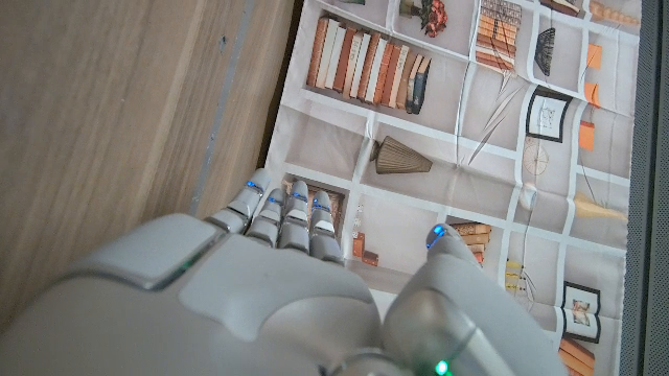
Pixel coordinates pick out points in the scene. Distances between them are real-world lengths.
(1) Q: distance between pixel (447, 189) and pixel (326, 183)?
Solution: 26.7 cm.
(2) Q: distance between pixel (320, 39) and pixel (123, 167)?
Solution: 45.0 cm.
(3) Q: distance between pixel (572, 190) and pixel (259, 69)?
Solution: 71.0 cm.
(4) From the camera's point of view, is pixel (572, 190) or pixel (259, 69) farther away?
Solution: Pixel (572, 190).
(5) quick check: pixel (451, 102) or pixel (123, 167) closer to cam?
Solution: Pixel (123, 167).
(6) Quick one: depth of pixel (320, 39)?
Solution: 47.7 cm.
